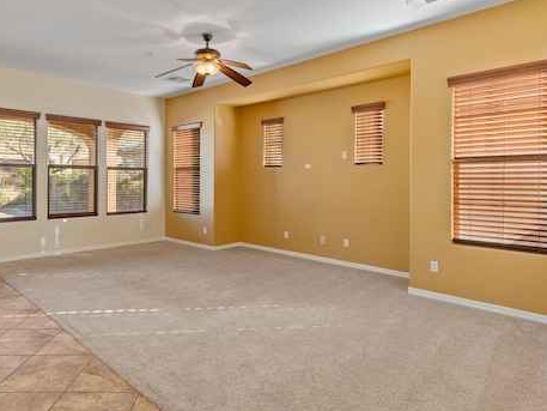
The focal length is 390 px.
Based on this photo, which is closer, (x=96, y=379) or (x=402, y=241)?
(x=96, y=379)

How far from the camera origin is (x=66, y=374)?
249cm

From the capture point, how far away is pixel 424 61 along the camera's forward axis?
447 cm

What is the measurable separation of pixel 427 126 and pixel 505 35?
1059 millimetres

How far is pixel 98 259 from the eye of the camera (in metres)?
6.00

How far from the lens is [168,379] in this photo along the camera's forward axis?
8.20ft

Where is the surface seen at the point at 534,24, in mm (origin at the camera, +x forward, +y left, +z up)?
(3826, -2388, 1672)

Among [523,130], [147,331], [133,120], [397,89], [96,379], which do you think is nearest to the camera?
[96,379]

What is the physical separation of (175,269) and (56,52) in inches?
133

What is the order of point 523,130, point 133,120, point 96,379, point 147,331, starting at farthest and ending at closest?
1. point 133,120
2. point 523,130
3. point 147,331
4. point 96,379

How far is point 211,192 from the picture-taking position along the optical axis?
7.13 metres

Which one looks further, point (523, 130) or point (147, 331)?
point (523, 130)

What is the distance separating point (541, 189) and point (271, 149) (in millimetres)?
4095

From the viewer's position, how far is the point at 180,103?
7648 millimetres

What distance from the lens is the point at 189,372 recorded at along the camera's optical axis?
2606mm

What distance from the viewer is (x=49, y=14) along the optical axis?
3.79m

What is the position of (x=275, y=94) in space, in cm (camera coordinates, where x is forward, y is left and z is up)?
(627, -2, 179)

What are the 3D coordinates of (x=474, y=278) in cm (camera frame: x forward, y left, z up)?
(420, -202, -74)

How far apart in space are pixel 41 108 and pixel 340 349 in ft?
19.3

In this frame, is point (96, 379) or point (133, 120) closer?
point (96, 379)

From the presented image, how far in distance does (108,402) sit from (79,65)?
196 inches

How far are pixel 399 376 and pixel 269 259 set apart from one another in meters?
3.82

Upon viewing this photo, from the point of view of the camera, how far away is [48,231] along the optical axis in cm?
620
